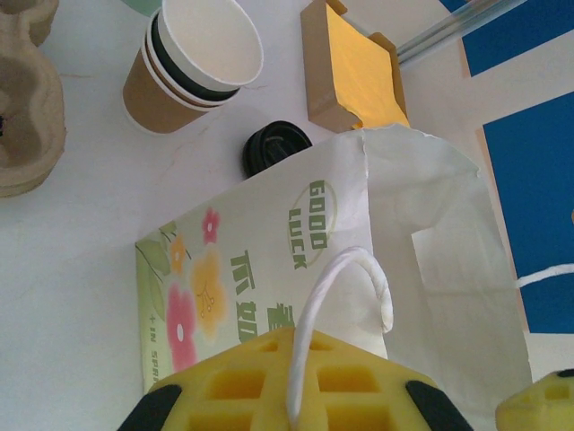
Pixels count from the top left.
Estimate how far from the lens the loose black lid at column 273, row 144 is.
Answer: 42.7 centimeters
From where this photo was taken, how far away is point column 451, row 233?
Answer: 22.1 centimeters
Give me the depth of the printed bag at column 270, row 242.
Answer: 16.5 centimeters
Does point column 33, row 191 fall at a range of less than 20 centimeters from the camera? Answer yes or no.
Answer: No
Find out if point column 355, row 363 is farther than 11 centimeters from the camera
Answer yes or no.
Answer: No
